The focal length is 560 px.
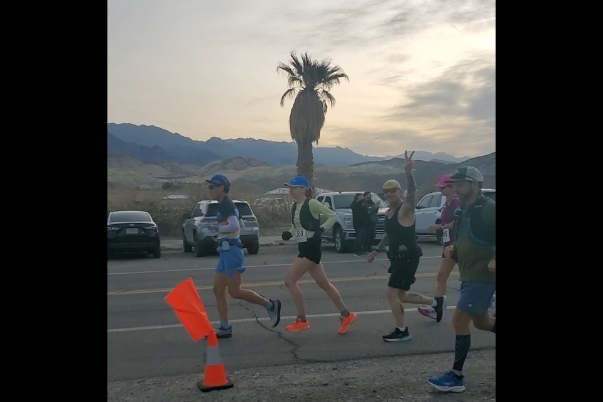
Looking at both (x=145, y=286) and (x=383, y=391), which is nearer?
(x=383, y=391)

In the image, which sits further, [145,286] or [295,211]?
[145,286]

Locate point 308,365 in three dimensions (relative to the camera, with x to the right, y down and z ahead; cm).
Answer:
(8, 172, 590)

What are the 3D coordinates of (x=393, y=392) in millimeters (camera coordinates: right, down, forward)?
(814, 1691, 4988)

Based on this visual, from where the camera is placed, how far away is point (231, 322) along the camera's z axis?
26.2 feet

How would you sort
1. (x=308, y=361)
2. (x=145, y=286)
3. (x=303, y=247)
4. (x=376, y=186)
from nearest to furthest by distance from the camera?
(x=308, y=361)
(x=303, y=247)
(x=145, y=286)
(x=376, y=186)

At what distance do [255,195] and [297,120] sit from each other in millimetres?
10426

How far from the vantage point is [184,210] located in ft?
64.5

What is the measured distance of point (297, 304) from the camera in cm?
723

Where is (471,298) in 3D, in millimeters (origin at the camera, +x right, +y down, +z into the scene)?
(1459, 833, 4844)

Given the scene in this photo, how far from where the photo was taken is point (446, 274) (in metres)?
7.81

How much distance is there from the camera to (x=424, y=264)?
13758mm

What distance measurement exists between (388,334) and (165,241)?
1480 centimetres

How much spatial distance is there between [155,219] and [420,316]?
13.5 meters

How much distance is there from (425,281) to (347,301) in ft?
8.12

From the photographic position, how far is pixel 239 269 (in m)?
6.89

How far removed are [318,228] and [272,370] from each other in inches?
81.3

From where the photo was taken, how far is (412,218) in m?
6.59

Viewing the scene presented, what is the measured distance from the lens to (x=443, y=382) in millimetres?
4965

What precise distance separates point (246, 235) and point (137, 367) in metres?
10.5

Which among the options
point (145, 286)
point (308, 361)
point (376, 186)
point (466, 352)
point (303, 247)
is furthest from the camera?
point (376, 186)

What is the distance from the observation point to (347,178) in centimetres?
1638
